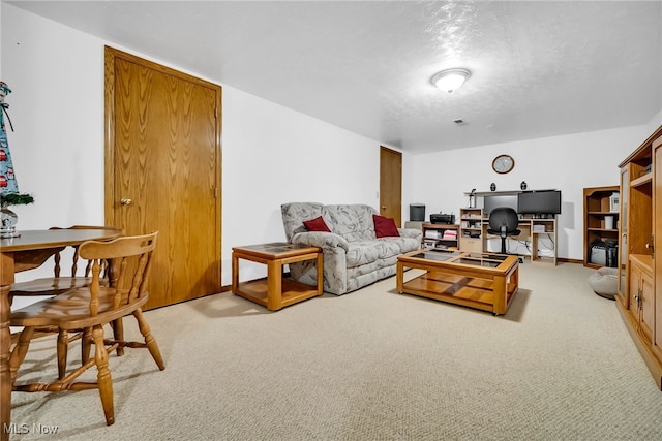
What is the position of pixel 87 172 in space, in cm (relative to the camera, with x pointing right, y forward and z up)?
(-189, 217, 37)

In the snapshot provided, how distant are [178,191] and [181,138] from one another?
507mm

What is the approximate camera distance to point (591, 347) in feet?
5.84

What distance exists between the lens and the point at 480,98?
3.30m

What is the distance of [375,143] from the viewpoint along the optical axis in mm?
5320

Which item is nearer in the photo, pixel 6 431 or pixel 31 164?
pixel 6 431

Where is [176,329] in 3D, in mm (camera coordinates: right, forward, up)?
(-1144, 2068, -811)

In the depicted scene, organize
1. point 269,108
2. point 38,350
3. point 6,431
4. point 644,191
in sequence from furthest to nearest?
point 269,108 > point 644,191 > point 38,350 > point 6,431

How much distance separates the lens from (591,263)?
14.3ft

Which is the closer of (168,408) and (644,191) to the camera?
(168,408)

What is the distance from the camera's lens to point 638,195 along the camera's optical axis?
207cm

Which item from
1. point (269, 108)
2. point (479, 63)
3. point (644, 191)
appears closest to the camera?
point (644, 191)

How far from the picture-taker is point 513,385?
1.39 m

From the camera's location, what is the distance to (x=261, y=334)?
2.01 meters

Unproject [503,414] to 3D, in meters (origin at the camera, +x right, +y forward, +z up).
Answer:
(0.74, 1.20, -0.83)

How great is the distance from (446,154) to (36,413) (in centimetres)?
657

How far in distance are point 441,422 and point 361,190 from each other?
407 centimetres

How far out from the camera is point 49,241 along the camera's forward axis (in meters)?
1.11

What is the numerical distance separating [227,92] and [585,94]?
13.1 feet

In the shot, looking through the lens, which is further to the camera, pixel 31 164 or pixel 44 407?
pixel 31 164

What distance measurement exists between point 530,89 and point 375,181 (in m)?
2.71

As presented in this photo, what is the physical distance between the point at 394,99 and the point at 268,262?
2.45 metres

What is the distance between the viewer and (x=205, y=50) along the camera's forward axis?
237 cm
